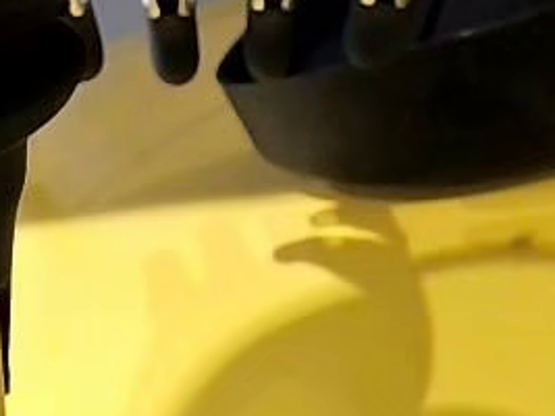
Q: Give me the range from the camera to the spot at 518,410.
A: 11.4 cm.
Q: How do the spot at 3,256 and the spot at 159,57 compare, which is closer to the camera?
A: The spot at 3,256.
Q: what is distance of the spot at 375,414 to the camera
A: 12.6 cm.
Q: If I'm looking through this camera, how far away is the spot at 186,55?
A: 16.4 cm.
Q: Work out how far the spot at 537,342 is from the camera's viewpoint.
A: 12.5 cm.
